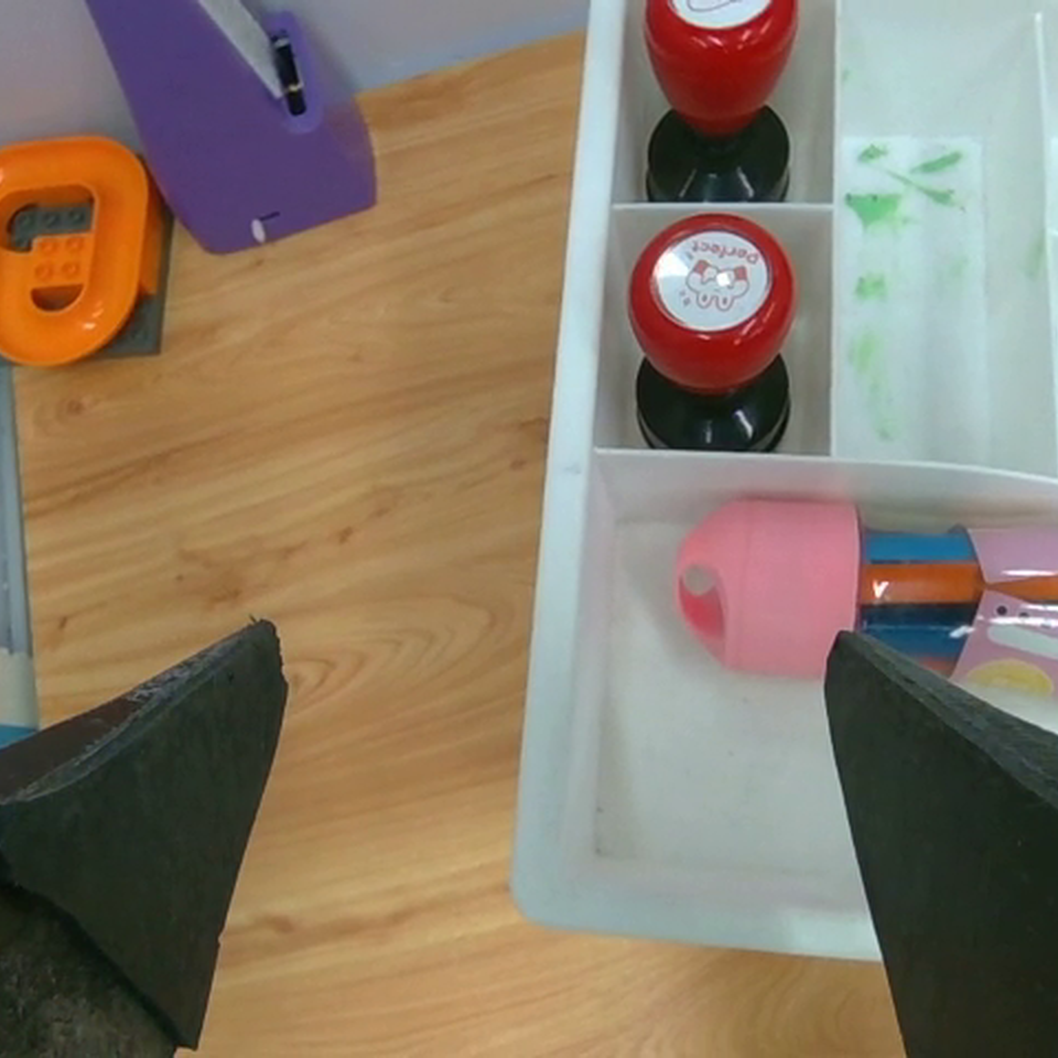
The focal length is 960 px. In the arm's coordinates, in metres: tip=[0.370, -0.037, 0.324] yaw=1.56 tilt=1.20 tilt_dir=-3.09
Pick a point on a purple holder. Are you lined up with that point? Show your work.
Purple holder: at (261, 170)
Going straight down, the gripper lands at: (605, 714)
Error right in the picture ≈ -0.198 m
Error up in the picture ≈ 0.304 m
Picture right, in the arm's axes = (cos(yaw), sin(yaw)) = (cos(1.56), sin(1.56)) = (0.011, 1.000)
Picture up, in the arm's axes = (-sin(yaw), cos(yaw)) = (-1.000, 0.011)
Move = error right · picture right + error up · picture up = -0.198 · (0.011, 1.000) + 0.304 · (-1.000, 0.011) = (-0.306, -0.195) m
New position = tip + move = (0.370, -0.037) + (-0.306, -0.195) = (0.064, -0.232) m
Distance to move = √((-0.306)² + (-0.195)²) = 0.363 m
Lined up (within 0.02 m)? 0.363 ≥ 0.02, so no
